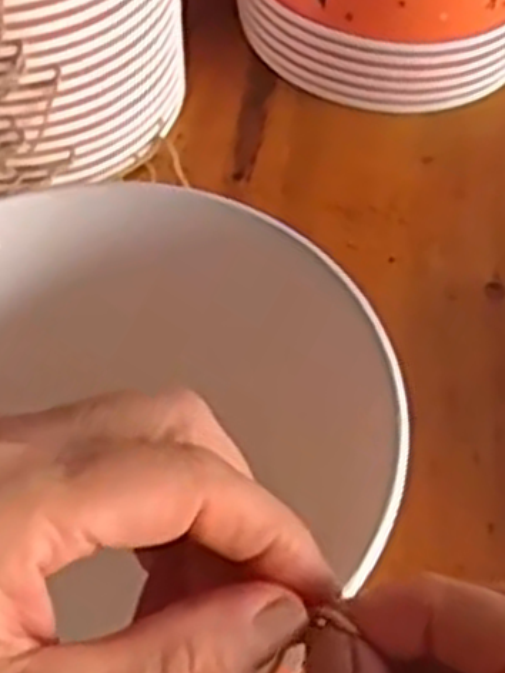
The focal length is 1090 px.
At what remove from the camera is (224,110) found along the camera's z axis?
1.809ft

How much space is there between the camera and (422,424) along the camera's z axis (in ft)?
1.468

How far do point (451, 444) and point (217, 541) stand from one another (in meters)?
0.247

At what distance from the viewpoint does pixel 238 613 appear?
0.690 ft

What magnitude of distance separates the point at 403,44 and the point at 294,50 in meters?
0.059

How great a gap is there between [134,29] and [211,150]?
70 millimetres

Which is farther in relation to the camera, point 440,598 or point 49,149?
point 49,149

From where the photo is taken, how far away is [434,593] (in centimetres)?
20.9

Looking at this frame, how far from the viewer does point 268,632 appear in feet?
0.702

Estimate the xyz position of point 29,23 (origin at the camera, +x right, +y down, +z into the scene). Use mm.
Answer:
(-90, -126, 434)

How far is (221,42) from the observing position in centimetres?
58.0

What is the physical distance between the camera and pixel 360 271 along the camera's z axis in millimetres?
488

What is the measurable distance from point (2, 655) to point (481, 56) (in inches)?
17.36

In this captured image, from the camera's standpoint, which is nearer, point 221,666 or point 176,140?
point 221,666

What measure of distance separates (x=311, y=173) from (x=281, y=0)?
0.292 ft

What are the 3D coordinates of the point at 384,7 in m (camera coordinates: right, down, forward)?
(0.063, -0.157, 0.511)

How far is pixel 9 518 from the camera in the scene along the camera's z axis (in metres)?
0.189

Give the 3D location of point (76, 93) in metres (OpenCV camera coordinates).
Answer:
(-0.077, -0.106, 0.472)

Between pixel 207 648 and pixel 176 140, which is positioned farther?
pixel 176 140

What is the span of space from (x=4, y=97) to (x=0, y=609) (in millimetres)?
308

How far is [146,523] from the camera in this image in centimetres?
20.2

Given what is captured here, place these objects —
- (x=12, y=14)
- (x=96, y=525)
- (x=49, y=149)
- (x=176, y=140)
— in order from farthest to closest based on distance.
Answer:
(x=176, y=140) > (x=49, y=149) > (x=12, y=14) > (x=96, y=525)

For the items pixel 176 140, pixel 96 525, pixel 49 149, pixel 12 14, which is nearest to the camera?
pixel 96 525
